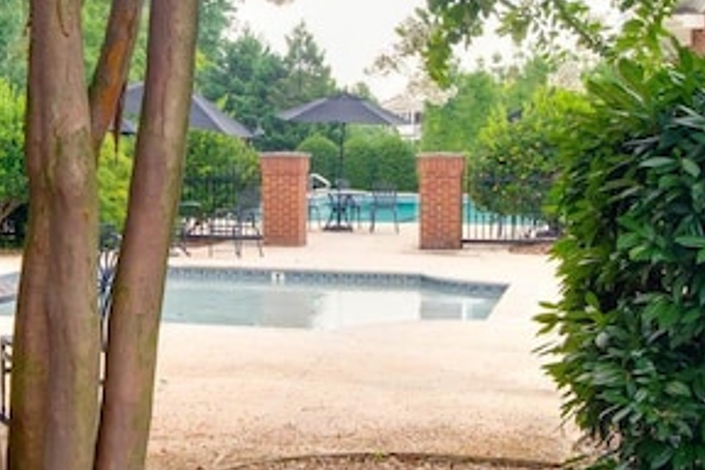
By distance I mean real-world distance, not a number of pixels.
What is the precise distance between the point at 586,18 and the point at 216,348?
4.06 meters

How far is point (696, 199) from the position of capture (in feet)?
10.3

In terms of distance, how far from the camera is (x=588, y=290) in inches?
146

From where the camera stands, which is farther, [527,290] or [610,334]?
[527,290]

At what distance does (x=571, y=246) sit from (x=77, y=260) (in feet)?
7.57

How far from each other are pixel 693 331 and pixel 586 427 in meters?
0.53

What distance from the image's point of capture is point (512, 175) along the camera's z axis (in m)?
16.9

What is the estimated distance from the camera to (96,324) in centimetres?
182

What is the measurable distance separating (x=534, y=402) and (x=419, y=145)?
22.3 m

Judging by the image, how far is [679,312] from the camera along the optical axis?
3.18 m

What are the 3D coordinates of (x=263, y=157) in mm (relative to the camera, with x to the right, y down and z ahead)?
(-1382, -1189, 16286)

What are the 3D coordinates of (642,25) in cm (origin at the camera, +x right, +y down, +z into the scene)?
(104, -77, 402)

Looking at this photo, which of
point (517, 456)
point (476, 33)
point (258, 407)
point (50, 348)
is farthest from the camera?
point (258, 407)

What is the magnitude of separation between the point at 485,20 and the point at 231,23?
33045mm

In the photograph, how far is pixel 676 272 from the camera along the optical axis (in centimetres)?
322

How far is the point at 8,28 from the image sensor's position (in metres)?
20.4

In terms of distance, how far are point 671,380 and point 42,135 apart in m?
2.08

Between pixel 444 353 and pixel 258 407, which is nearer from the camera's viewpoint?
pixel 258 407

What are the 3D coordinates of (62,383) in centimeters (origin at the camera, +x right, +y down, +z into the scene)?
(-50, 26, 179)

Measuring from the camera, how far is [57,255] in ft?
5.84

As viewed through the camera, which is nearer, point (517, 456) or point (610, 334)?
point (610, 334)

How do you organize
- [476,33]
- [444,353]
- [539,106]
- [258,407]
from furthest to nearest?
[539,106] > [444,353] > [258,407] > [476,33]

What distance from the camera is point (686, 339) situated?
10.3ft
